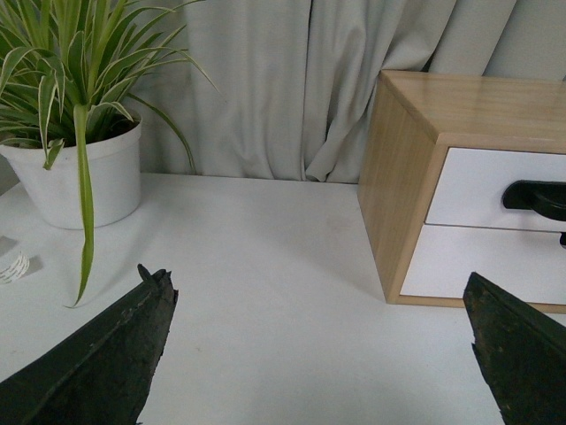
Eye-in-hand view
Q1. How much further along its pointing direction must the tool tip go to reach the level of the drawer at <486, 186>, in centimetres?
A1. 20.6 cm.

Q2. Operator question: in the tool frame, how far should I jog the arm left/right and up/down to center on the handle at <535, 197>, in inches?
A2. Right 8.2 in; down 2.8 in.

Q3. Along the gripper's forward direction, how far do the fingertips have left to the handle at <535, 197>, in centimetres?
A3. 19.1 cm.

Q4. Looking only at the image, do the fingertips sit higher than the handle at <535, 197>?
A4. No.

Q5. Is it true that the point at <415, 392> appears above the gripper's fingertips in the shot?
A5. No.

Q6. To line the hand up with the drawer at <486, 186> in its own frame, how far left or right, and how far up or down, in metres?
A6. Right 0.173 m; down 0.066 m.

